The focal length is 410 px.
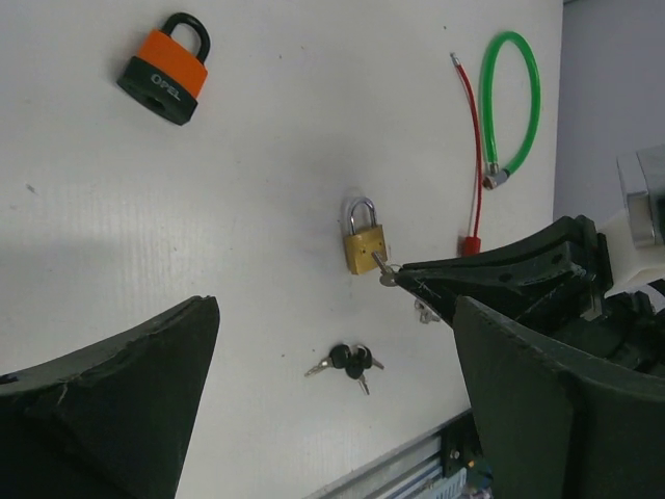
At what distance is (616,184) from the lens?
2.376 ft

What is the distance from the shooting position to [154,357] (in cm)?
9.9

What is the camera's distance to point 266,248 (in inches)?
13.23

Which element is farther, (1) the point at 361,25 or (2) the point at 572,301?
(1) the point at 361,25

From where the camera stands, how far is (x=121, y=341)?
0.097 m

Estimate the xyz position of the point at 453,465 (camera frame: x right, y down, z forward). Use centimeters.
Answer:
(16.7, 29.3, 56.0)

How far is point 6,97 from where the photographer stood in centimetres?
21.7

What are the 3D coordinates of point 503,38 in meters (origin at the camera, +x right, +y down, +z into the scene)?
(0.244, -0.308, 0.578)

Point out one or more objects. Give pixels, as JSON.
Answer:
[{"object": "red wire", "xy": [479, 179]}]

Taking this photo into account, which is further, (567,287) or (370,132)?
(370,132)

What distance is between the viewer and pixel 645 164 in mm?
207

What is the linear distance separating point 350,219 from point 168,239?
0.177 metres

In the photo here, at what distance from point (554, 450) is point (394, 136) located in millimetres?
398

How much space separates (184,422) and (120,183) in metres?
0.191

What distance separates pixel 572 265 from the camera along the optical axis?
0.746 ft

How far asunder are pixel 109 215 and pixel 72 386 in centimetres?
21.4

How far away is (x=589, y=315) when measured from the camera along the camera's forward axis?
0.738 ft

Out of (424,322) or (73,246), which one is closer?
(73,246)
